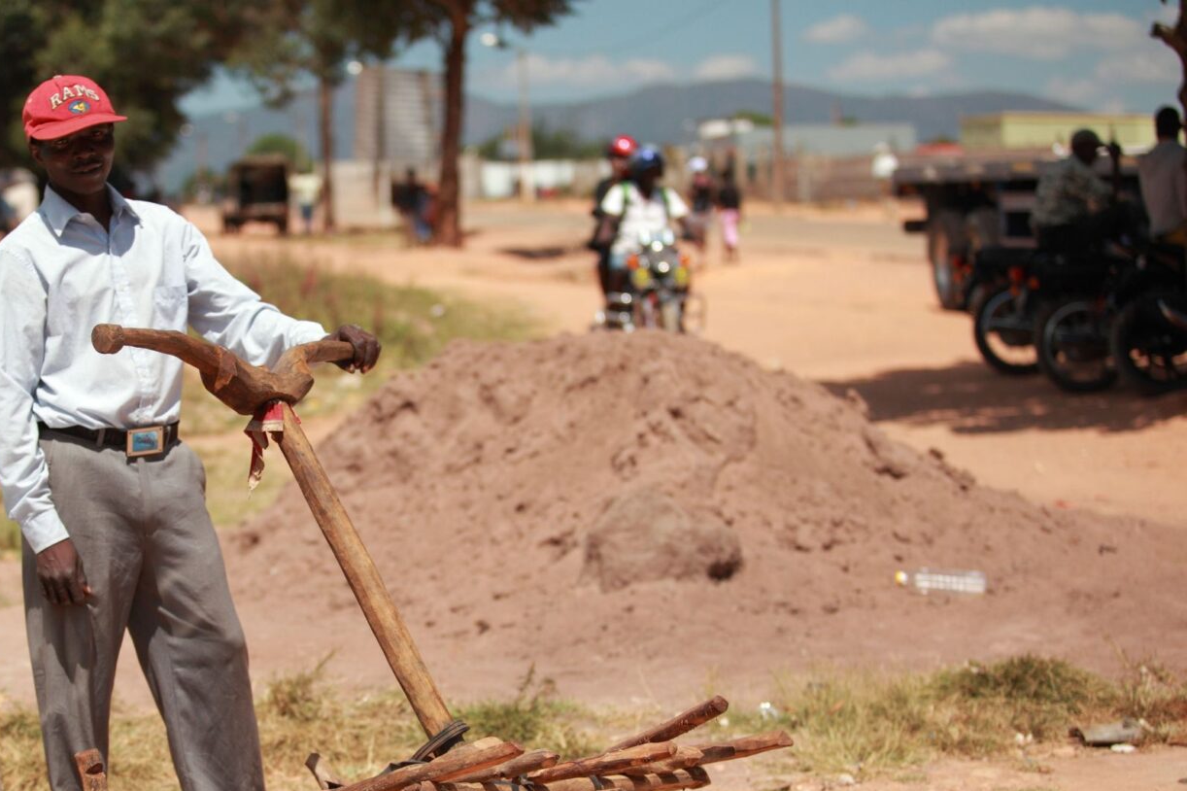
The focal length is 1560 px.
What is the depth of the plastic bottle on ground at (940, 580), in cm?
639.1
